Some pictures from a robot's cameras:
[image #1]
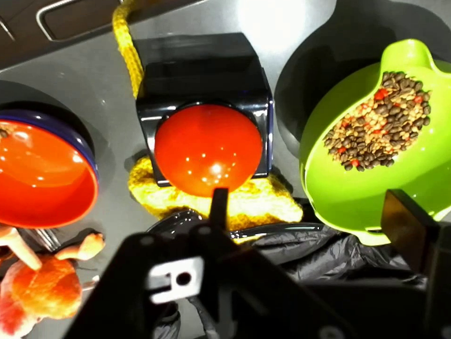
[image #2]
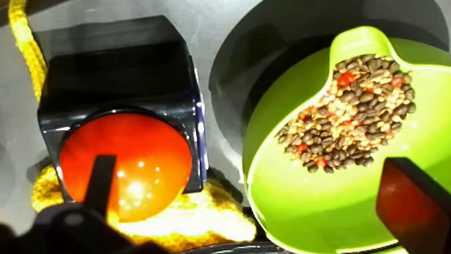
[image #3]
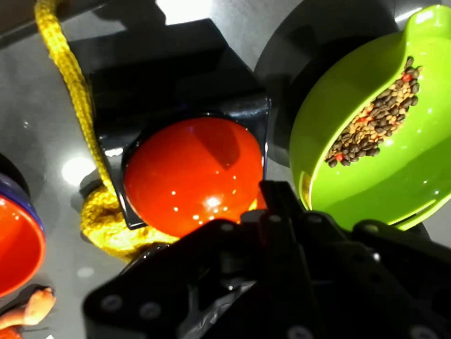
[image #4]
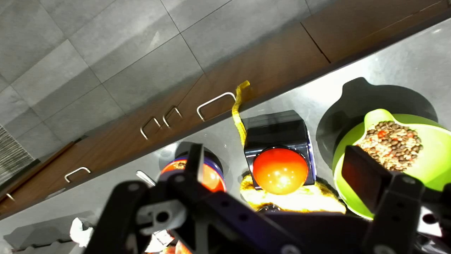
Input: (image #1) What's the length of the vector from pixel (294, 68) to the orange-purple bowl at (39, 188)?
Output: Approximately 12.2 inches.
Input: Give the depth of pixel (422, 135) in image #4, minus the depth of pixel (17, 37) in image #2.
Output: 3.8 inches.
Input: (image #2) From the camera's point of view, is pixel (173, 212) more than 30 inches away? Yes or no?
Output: No.
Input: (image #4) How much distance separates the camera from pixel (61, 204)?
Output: Approximately 28.5 inches.
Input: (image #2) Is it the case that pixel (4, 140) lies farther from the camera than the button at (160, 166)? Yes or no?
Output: Yes.
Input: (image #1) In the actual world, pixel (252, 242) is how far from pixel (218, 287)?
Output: Approximately 13.9 inches.
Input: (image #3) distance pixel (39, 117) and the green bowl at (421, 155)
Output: Approximately 14.1 inches.
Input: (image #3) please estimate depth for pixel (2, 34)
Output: Approximately 8.5 inches.
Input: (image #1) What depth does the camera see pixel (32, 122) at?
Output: Approximately 12.3 inches.
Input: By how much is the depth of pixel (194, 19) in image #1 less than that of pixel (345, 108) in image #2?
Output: 4.6 inches.
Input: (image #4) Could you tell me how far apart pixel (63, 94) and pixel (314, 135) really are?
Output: Approximately 68.7 inches.
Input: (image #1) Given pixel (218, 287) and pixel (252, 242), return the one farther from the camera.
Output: Pixel (252, 242).
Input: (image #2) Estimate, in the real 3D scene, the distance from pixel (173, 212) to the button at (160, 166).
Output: Approximately 4.4 inches.
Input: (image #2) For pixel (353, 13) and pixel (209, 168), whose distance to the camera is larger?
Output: Pixel (209, 168).
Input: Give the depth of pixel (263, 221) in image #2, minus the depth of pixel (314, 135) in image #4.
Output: -3.8 inches.
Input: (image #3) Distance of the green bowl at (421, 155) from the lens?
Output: Approximately 14.3 inches.
